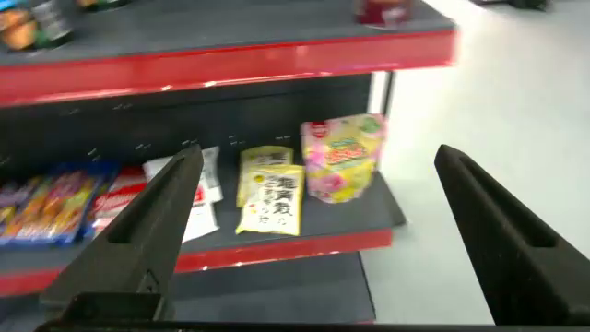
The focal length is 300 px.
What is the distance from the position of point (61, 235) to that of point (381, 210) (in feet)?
2.27

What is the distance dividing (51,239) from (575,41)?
3.22 metres

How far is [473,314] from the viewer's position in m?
1.03

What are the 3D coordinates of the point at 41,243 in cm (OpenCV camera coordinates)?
(-54.1, 15.8, 64.5)

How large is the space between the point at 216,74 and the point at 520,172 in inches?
65.68

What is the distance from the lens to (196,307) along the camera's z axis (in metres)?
0.96

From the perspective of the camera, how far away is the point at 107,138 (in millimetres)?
774

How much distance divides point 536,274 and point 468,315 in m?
1.18

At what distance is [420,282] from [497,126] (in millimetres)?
1114

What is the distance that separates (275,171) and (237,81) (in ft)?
1.41

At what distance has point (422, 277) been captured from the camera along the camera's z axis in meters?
1.10

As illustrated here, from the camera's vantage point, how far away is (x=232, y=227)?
26.33 inches

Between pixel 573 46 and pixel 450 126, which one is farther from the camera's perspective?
pixel 573 46

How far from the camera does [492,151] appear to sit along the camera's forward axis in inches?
62.31

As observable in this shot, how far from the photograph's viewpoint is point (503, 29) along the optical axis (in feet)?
7.68

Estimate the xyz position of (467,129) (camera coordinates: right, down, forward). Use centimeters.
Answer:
(94.1, -21.8, 167.8)

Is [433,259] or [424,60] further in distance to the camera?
[433,259]

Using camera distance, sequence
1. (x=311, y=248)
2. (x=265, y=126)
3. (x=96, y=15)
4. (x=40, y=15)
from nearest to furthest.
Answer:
(x=40, y=15) < (x=96, y=15) < (x=311, y=248) < (x=265, y=126)

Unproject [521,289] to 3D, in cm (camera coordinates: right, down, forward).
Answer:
(5.7, 3.1, 7.9)

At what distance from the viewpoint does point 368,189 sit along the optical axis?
2.443ft

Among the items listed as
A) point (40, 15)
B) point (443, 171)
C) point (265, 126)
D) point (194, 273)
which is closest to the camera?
point (443, 171)

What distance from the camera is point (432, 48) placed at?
13.87 inches
